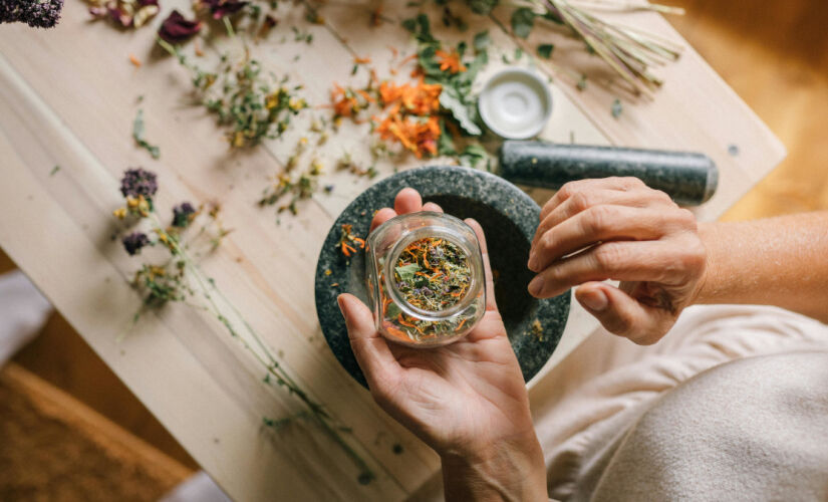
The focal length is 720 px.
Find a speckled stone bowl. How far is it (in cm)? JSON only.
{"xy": [503, 256], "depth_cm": 47.9}
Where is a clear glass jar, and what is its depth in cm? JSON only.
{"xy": [425, 279], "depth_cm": 41.5}
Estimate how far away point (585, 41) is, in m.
0.553
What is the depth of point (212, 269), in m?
0.517
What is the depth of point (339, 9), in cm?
54.2
